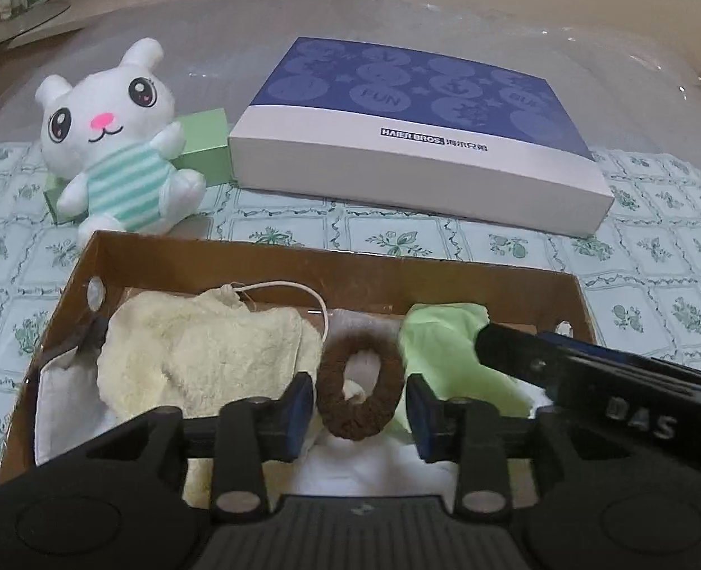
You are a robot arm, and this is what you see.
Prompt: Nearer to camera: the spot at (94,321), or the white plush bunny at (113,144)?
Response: The spot at (94,321) is in front.

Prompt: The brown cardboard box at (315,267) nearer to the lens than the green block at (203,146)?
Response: Yes

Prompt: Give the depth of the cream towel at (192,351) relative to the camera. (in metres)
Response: Approximately 0.169 metres.

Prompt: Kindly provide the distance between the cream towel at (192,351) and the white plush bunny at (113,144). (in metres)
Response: About 0.209 metres, straight-line.

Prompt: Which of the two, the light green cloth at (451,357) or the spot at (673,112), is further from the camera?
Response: The spot at (673,112) is further.

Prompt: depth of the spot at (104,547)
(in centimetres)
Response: 4.4 centimetres or so.

